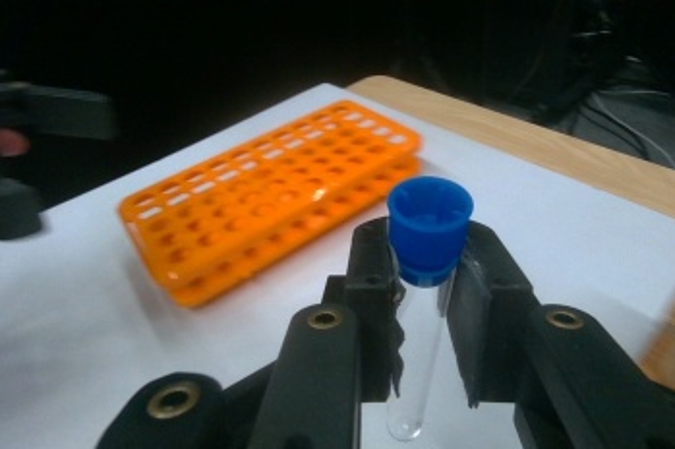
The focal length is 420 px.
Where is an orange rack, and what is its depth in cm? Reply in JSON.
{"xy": [238, 209], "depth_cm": 32.3}
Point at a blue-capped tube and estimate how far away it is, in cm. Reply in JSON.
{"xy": [428, 200], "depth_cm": 7.6}
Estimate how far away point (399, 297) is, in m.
0.081
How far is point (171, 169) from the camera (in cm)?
47.3
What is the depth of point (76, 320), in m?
0.323
